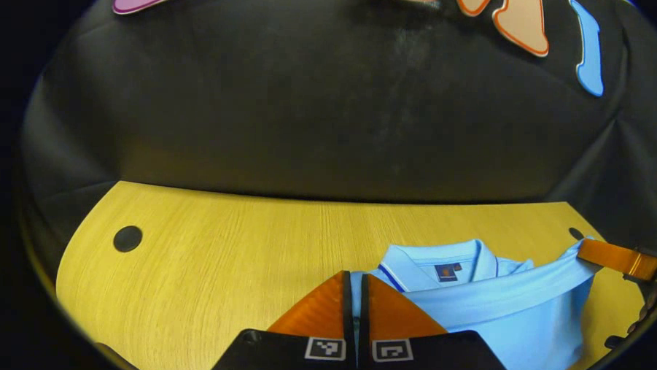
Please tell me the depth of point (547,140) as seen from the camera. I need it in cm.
Roughly 25.8 cm
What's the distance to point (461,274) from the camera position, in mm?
Roughly 227 mm
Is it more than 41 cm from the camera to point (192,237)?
No
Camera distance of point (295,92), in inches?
Roughly 8.8 in
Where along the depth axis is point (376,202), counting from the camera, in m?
Roughly 0.350 m
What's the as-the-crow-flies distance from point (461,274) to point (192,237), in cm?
Roughly 33.3 cm
